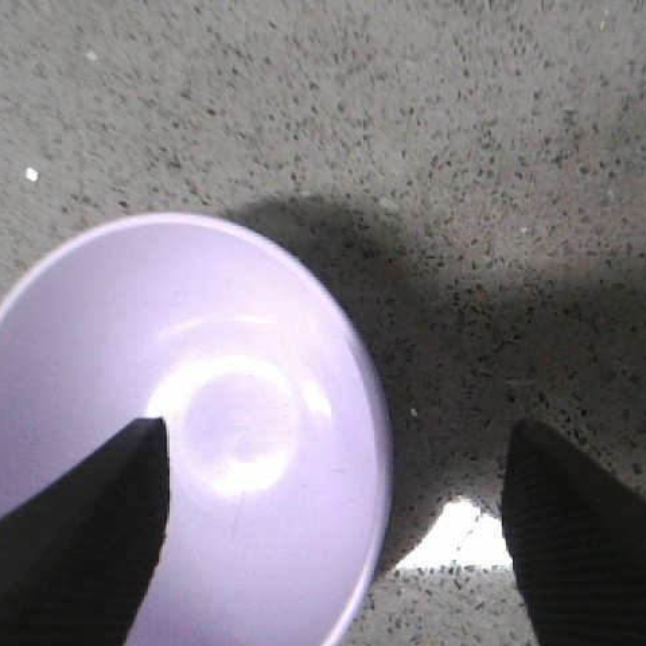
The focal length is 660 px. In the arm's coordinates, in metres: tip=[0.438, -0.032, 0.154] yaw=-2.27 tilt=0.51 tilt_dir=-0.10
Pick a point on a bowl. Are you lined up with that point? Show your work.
Bowl: pixel (178, 316)
Spot straight below the gripper: (391, 434)
Error right in the picture ≈ -0.079 m
Error up in the picture ≈ 0.027 m
Picture right, in the arm's axes = (cos(yaw), sin(yaw)) = (cos(-2.27), sin(-2.27)) = (-0.644, -0.765)
Picture up, in the arm's axes = (-sin(yaw), cos(yaw)) = (0.765, -0.644)
Move = error right * picture right + error up * picture up = -0.079 * (-0.644, -0.765) + 0.027 * (0.765, -0.644) = (0.072, 0.043) m
New position = tip + move = (0.438, -0.032) + (0.072, 0.043) = (0.510, 0.011) m
Distance to move = sqrt(0.072^2 + 0.043^2) = 0.084 m
Lined up (within 0.02 m)? 0.084 >= 0.02, so no
